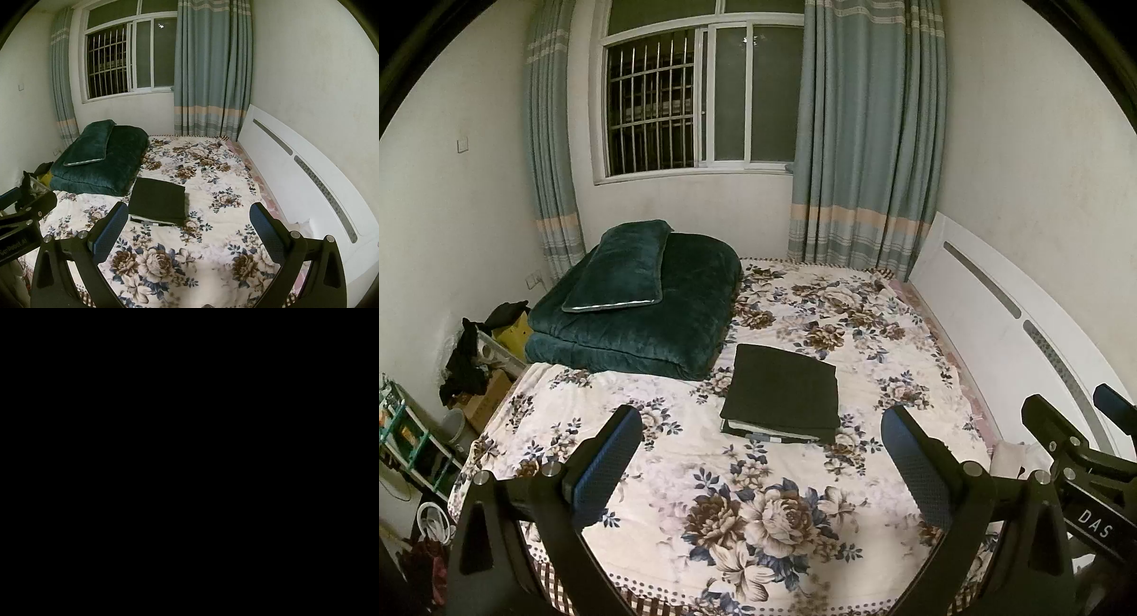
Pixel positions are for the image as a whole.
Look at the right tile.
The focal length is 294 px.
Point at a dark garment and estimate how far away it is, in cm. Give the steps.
Pixel: (782, 394)
Opposite edges: (728, 386), (838, 412)
Size in pixels = √((838 - 728)² + (412 - 386)²) = 113 px
Physical size ≈ 24.2 cm
Distance from the camera = focal length × physical size / size in pixels = 294 × 24.2 / 113 = 63.0 cm
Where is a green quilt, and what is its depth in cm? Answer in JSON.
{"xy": [645, 308], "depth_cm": 77.1}
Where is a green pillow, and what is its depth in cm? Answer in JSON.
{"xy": [621, 266], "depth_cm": 84.6}
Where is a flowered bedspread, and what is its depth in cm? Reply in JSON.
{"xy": [773, 516], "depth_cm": 45.0}
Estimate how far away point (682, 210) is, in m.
1.347
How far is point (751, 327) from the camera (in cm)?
90.3
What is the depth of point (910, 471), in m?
0.089
